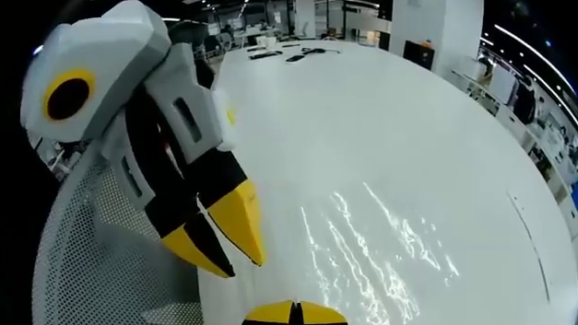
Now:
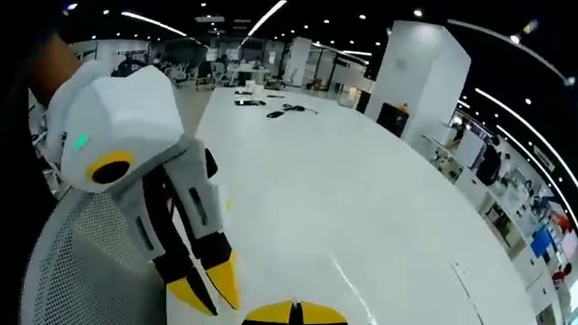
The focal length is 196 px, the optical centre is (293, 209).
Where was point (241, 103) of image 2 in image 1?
[256, 56]
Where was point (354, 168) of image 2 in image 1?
[391, 96]
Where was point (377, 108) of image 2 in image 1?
[400, 46]
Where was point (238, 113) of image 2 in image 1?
[253, 67]
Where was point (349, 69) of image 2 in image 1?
[361, 14]
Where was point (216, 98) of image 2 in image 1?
[228, 60]
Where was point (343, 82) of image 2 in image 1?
[358, 27]
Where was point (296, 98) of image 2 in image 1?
[313, 44]
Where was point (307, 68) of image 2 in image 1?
[317, 20]
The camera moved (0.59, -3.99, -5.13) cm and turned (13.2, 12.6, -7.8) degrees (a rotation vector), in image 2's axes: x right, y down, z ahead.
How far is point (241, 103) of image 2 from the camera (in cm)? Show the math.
Same point in image 1: (256, 56)
Lens distortion: too large to triangulate
Depth ≈ 88.0 cm
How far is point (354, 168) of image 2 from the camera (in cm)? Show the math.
Same point in image 1: (391, 96)
Lens distortion: too large to triangulate
Depth ≈ 59.3 cm
